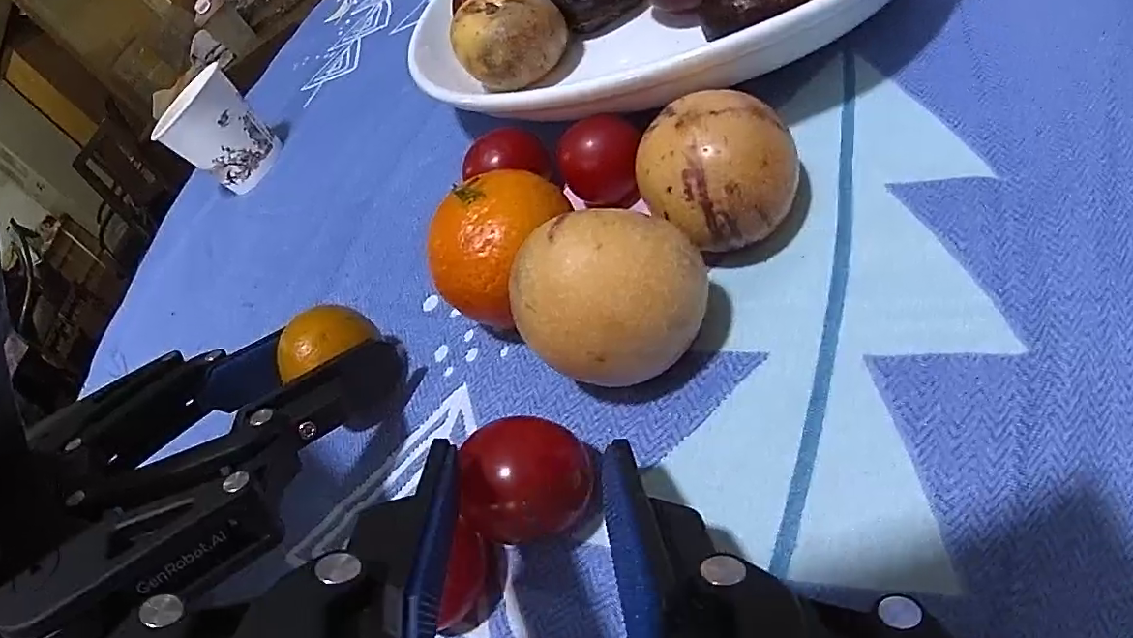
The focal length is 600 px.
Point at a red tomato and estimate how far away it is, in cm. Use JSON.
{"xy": [526, 478], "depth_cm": 11.7}
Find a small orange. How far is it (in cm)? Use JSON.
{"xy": [483, 221], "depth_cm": 15.7}
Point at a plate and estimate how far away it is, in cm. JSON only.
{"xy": [628, 76], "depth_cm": 15.4}
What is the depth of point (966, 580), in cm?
8.2
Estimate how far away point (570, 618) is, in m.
0.124
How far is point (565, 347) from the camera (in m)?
0.133
